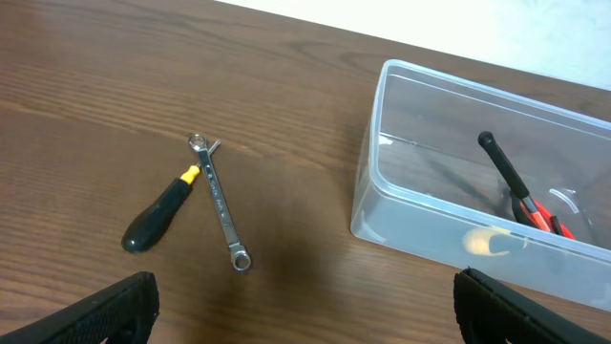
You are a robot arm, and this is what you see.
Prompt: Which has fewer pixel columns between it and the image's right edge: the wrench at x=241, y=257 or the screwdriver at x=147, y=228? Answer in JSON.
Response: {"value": "the wrench"}

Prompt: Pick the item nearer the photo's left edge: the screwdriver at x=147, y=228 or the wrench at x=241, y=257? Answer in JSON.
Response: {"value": "the screwdriver"}

